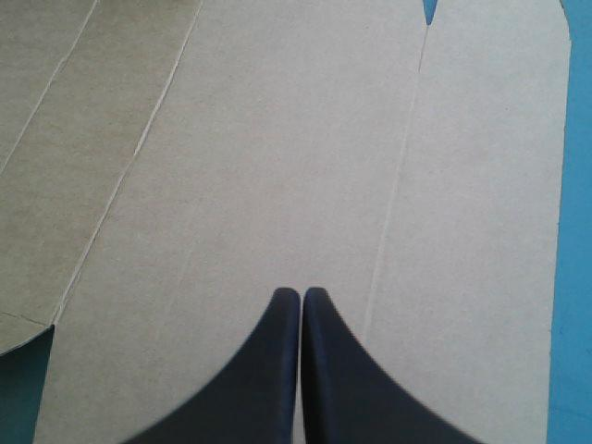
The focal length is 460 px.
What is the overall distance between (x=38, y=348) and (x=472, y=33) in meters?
0.361

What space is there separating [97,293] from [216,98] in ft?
0.516

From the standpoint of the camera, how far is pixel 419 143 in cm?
31.0

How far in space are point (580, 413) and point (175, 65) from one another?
13.48 inches

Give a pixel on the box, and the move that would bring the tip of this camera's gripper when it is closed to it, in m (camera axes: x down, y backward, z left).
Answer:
(277,139), offset (-0.075, -0.198, 0.013)

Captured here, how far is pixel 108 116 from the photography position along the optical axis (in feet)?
1.110

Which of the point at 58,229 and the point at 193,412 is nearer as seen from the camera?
the point at 193,412

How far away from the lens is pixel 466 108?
31.8 cm

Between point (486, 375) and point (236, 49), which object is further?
point (236, 49)

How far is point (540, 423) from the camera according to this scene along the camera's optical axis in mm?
239

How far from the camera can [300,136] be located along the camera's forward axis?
12.59 inches

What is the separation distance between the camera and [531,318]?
0.850 feet

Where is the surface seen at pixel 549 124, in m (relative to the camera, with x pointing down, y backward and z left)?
(-0.051, -0.307, -0.170)

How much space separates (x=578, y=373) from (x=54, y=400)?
0.291 meters

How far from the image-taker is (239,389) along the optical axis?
0.241 ft

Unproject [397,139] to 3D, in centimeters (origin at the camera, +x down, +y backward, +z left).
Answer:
(-4.2, -31.3, -7.0)

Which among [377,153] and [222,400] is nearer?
[222,400]

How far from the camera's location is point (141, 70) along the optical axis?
353mm
